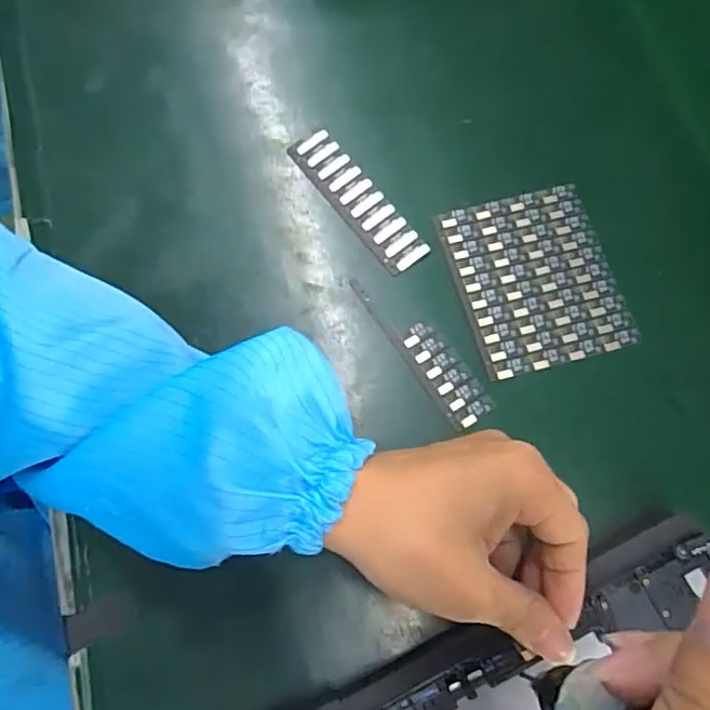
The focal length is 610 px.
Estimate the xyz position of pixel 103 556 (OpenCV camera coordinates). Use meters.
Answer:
(-0.117, 0.094, 0.275)

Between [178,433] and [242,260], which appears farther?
[242,260]

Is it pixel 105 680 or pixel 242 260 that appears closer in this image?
pixel 105 680

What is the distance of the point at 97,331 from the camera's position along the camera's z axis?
0.244 metres

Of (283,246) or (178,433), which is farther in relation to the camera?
(283,246)

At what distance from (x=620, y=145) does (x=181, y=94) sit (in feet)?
0.864

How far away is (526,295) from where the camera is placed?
0.331m

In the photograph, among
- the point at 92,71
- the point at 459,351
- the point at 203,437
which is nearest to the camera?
the point at 203,437

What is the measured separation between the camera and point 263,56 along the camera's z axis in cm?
38.2

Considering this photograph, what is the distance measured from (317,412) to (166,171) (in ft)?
0.623

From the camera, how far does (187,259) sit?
1.089 ft

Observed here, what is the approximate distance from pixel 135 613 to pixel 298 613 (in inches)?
2.94

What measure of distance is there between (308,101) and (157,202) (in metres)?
0.106

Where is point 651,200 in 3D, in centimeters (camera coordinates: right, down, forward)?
(17.6, -9.1, 37.8)

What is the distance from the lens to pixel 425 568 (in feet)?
0.713

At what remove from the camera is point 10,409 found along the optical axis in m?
0.236

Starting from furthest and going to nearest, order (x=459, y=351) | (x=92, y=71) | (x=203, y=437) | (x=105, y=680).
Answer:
1. (x=92, y=71)
2. (x=459, y=351)
3. (x=105, y=680)
4. (x=203, y=437)

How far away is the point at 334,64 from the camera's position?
0.378 meters

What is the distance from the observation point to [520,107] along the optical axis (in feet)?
1.243

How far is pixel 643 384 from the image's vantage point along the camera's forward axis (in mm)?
335

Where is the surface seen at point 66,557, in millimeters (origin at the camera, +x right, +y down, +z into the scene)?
(-135, 94, 275)

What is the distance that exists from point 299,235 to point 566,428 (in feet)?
0.571

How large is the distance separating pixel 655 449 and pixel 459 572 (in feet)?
0.542
